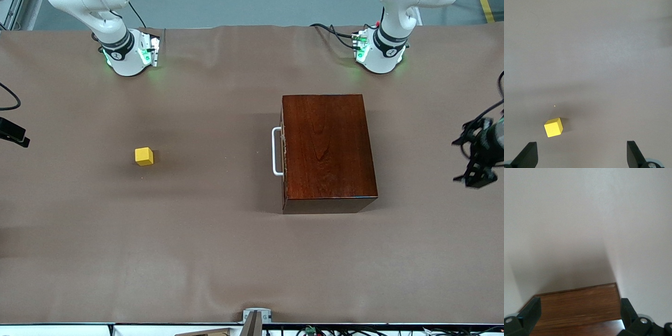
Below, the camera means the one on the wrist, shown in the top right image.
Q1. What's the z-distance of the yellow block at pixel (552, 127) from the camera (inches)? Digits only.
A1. 20.8

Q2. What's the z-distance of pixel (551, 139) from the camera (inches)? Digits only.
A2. 23.3

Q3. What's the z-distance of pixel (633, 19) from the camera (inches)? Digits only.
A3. 20.8

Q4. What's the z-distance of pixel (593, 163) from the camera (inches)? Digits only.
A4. 23.5

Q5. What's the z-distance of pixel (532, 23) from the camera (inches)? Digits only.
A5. 21.4

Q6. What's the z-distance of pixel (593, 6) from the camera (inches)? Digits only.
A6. 20.8

